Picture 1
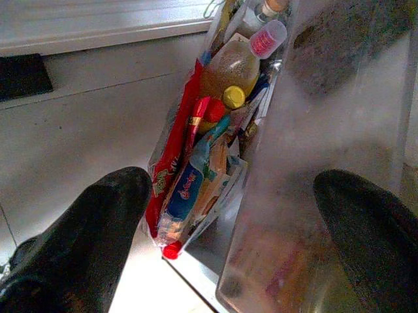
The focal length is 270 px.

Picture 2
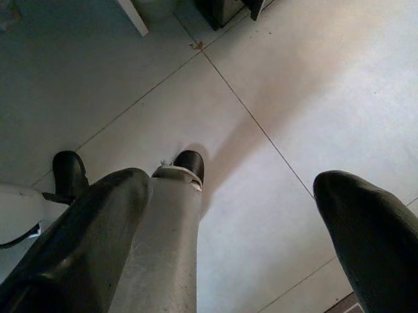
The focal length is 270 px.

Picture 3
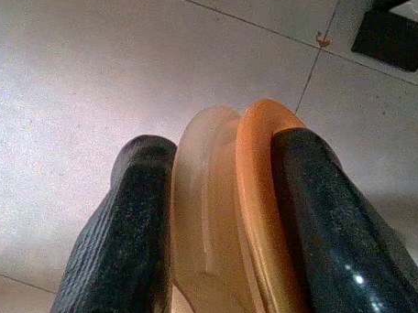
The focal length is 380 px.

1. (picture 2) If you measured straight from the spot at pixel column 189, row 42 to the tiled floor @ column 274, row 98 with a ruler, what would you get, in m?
0.23 m
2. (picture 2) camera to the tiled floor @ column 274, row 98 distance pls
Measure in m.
0.59 m
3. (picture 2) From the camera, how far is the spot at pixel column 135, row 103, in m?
0.60 m
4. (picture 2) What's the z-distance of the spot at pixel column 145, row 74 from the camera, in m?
0.59 m
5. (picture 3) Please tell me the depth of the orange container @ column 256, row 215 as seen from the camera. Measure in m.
0.07 m
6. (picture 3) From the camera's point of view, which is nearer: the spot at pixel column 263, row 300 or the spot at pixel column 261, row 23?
the spot at pixel column 263, row 300
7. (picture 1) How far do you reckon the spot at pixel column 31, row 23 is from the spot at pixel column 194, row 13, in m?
0.38 m
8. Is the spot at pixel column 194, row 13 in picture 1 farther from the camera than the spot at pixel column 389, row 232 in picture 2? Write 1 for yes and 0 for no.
1
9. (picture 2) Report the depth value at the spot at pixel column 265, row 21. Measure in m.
0.58 m
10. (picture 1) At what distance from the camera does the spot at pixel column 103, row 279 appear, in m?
0.07 m
